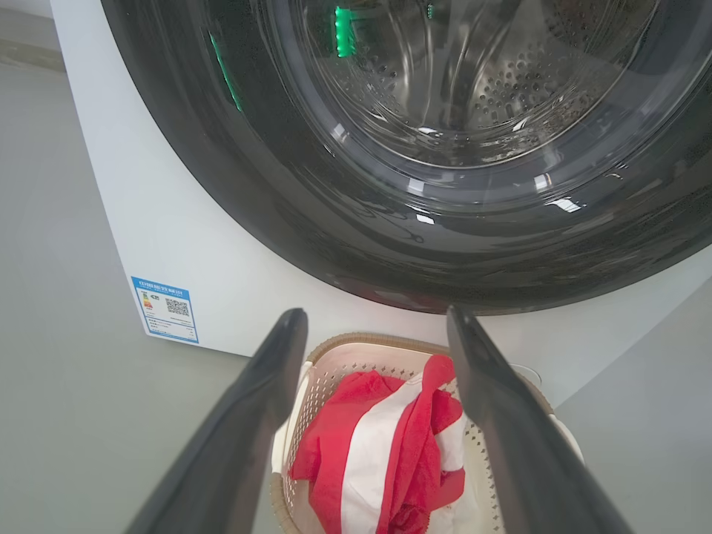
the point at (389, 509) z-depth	32 cm
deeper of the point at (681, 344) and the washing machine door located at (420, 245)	the point at (681, 344)
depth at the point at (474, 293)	35 cm
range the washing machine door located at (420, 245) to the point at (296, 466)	24 cm
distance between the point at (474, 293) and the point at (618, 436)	46 cm
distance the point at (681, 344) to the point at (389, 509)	84 cm
